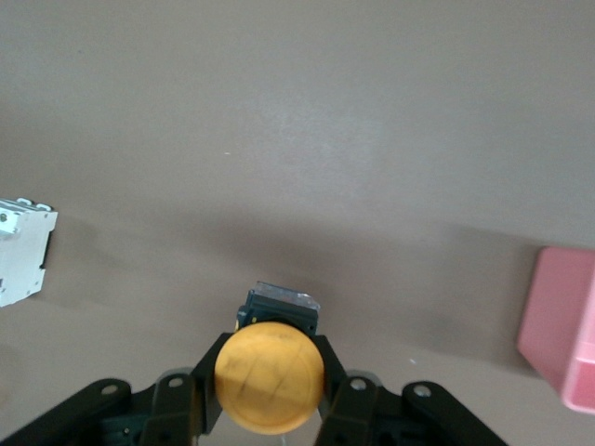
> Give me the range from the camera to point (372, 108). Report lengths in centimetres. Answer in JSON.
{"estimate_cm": 29.1}
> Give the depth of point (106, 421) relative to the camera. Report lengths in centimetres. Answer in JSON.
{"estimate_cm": 10.0}
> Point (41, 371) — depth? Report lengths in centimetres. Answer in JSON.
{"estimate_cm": 32.3}
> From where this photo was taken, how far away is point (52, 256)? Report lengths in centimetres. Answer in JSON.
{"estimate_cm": 31.1}
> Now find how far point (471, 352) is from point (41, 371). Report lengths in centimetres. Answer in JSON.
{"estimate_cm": 38.4}
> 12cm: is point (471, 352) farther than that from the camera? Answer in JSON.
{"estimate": true}
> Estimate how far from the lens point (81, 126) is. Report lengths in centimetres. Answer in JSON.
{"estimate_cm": 29.8}
